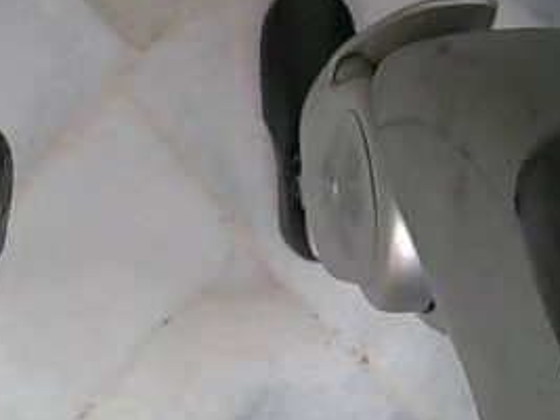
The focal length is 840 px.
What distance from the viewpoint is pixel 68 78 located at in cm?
57.5

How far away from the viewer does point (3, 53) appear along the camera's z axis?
1.861 feet

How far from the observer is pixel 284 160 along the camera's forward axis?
0.589 metres

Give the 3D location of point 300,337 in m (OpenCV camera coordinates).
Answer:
(0.015, 0.092, 0.632)

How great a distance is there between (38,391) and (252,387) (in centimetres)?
15.8

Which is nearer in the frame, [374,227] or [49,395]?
[374,227]

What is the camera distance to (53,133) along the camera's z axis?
583 mm

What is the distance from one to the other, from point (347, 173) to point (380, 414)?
0.376 m

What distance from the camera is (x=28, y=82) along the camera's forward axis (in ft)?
1.882

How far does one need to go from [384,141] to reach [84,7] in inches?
14.31

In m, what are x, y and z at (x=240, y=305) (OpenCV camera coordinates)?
(-0.029, 0.069, 0.623)

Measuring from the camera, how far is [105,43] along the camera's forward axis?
57.2 centimetres

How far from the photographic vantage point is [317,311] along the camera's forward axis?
629mm

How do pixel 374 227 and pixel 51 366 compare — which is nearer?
pixel 374 227

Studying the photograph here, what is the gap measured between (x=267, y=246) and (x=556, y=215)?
0.521m

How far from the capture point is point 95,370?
0.625m

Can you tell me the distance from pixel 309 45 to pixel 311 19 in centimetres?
1.8

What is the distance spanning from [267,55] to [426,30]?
0.986 feet

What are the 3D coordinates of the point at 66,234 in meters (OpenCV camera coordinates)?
(-0.153, 0.018, 0.601)

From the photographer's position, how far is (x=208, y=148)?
595mm
